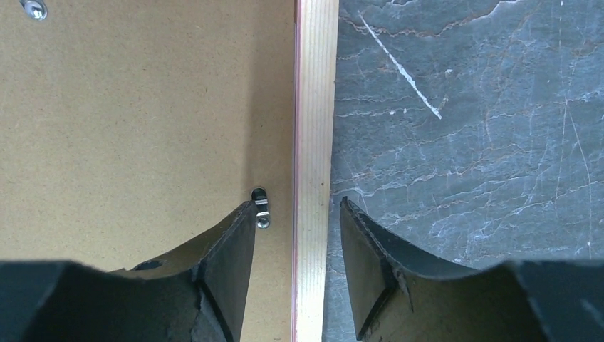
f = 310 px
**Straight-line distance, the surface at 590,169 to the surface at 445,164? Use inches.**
roughly 3.8 in

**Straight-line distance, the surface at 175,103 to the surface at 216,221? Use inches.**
roughly 2.5 in

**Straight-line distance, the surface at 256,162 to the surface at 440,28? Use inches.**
roughly 4.4 in

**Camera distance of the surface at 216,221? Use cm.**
roughly 16.4 cm

